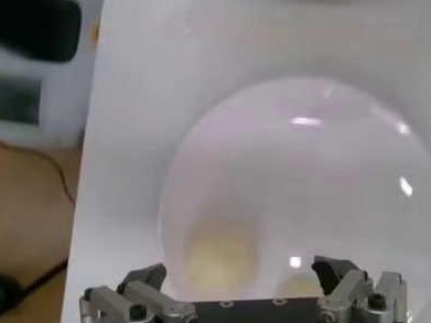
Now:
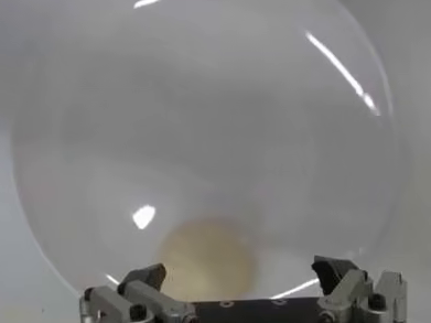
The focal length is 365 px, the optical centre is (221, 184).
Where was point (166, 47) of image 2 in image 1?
[258, 155]
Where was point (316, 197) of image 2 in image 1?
[380, 255]
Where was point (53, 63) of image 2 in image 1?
[178, 175]
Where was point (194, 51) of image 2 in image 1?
[278, 155]
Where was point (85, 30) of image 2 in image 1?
[199, 150]
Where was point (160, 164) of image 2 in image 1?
[260, 241]
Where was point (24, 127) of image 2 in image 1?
[162, 223]
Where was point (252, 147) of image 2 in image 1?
[327, 221]
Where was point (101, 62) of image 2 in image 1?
[212, 171]
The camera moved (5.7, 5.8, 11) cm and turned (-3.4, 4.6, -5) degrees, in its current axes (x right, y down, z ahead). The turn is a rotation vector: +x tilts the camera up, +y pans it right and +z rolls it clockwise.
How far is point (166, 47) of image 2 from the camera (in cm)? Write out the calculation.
Same point in image 1: (258, 155)
Lens distortion: small
With the camera's turn undone = (258, 155) rotated by (3.4, -4.6, 5) degrees = (232, 135)
Shift in y = 135 - 47 = 88 px
Pixels from centre = 135 - 184 = -49 px
Depth = (focal length × move down - pixels from centre × move ahead) / shift = (365 × 5.8 - (-49) × 11) / 88 = (2117 - (-539)) / 88 = 2656 / 88 = 30.2 cm
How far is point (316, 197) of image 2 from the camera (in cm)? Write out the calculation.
Same point in image 1: (380, 255)
Lens distortion: small
With the camera's turn undone = (380, 255) rotated by (3.4, -4.6, 5) degrees = (339, 243)
Shift in y = 243 - 197 = 46 px
Pixels from centre = 243 - 184 = 59 px
Depth = (focal length × move down - pixels from centre × move ahead) / shift = (365 × 5.8 - 59 × 11) / 46 = (2117 - 649) / 46 = 1468 / 46 = 31.9 cm
